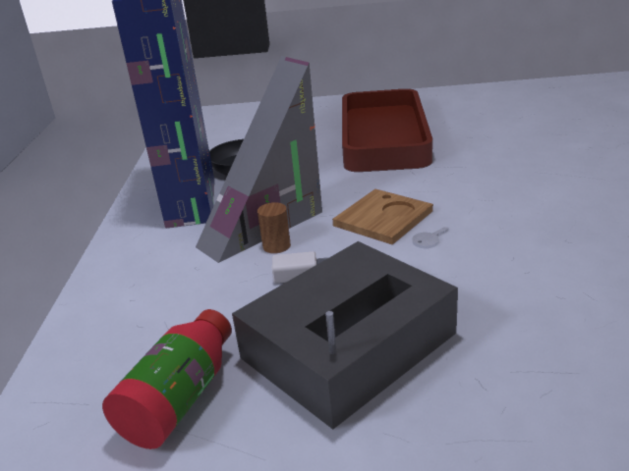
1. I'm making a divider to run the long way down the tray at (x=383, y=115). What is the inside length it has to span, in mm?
approx. 209 mm
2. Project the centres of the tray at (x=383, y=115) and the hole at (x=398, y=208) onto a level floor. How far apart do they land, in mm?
approx. 231 mm
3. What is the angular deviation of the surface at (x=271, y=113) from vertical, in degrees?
approx. 40 deg
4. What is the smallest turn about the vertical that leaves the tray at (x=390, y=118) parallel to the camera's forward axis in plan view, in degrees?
approx. 5 deg
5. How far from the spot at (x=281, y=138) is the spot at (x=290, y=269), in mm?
approx. 138 mm
